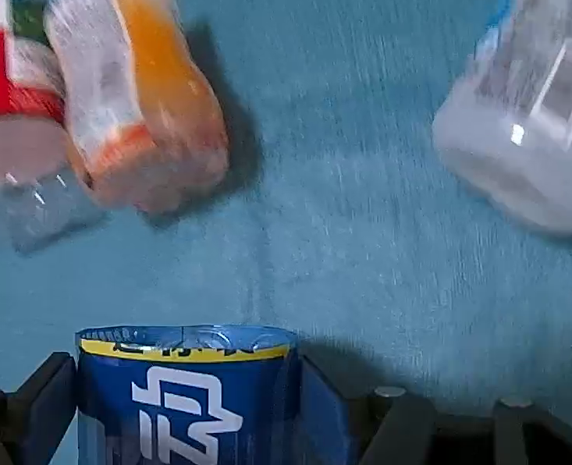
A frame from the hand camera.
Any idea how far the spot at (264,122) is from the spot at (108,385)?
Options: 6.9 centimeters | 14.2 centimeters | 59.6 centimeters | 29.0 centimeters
14.2 centimeters
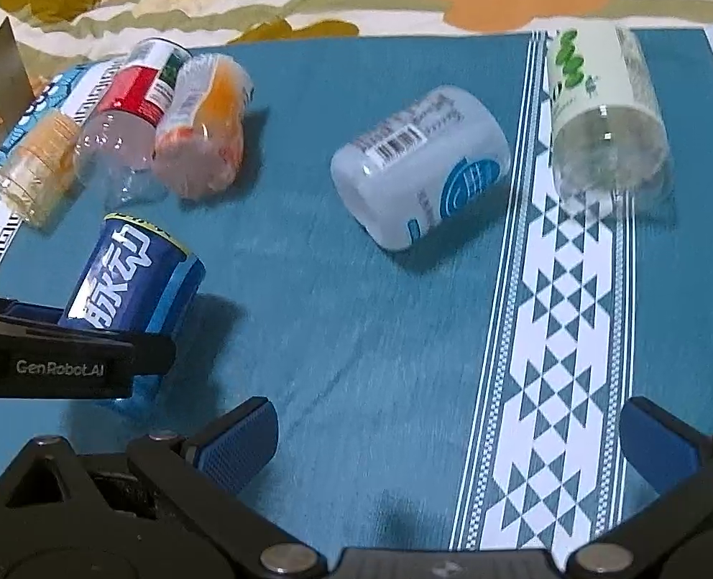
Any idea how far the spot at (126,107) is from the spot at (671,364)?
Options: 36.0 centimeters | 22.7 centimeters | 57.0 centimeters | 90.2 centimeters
36.0 centimeters
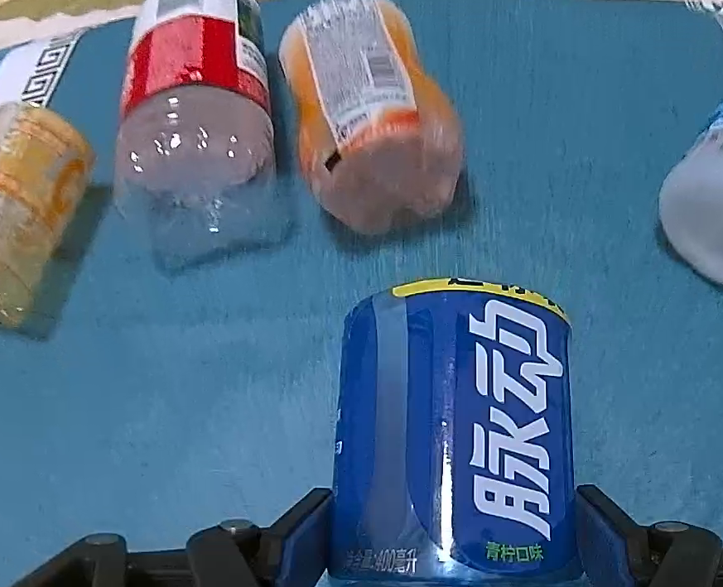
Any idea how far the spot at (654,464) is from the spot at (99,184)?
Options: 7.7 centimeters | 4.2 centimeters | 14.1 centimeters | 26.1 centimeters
26.1 centimeters
